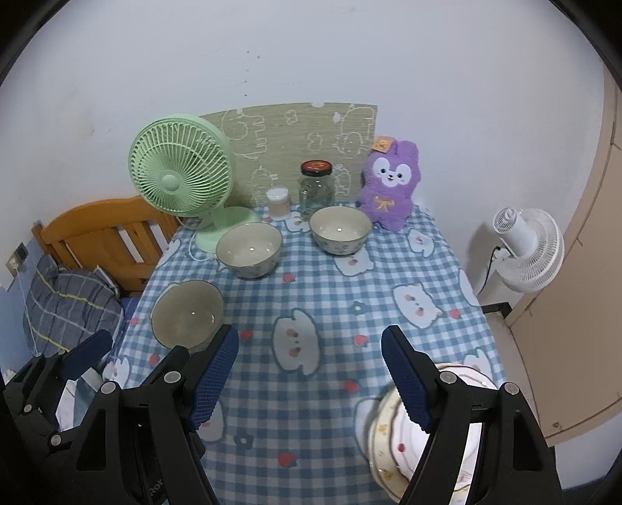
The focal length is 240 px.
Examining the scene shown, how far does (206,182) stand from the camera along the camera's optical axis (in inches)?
14.13

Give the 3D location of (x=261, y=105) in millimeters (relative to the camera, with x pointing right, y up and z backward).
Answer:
(-107, 366, -445)

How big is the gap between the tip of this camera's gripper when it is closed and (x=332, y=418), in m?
0.23

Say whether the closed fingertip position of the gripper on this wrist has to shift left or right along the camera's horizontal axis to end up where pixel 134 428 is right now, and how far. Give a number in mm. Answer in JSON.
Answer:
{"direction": "left", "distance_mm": 66}

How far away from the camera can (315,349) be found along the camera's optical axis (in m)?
0.35

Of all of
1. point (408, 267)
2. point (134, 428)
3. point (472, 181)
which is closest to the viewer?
point (134, 428)

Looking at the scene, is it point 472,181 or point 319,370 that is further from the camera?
point 472,181

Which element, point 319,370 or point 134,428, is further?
point 319,370

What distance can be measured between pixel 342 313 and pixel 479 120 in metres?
0.62

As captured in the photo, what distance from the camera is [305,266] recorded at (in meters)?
0.48

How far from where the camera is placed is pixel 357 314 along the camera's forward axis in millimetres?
396

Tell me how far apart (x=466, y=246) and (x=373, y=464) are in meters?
0.82

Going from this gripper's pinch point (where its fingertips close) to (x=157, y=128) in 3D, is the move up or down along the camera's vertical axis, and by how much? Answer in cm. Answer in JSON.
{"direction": "up", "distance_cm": 25.8}

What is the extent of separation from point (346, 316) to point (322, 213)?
0.22 meters

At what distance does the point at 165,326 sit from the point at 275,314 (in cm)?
18.8

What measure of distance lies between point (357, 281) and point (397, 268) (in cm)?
9.5

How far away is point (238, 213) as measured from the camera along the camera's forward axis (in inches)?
23.28

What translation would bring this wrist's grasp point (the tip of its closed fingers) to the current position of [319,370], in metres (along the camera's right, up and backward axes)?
(0.014, -0.116, -0.199)

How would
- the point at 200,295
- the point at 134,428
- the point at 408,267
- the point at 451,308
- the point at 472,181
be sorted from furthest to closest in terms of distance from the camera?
the point at 472,181, the point at 408,267, the point at 451,308, the point at 200,295, the point at 134,428

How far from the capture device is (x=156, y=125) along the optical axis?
0.906 feet

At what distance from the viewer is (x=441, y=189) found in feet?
1.97

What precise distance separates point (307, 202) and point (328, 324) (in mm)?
287

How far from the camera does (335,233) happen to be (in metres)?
0.51

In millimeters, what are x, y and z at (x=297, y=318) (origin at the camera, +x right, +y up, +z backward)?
(-20, -86, -395)

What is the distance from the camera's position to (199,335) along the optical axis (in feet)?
1.13

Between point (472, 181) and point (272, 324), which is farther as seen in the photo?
point (472, 181)

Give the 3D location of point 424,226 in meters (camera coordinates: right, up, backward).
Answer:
(0.296, 0.103, -0.561)
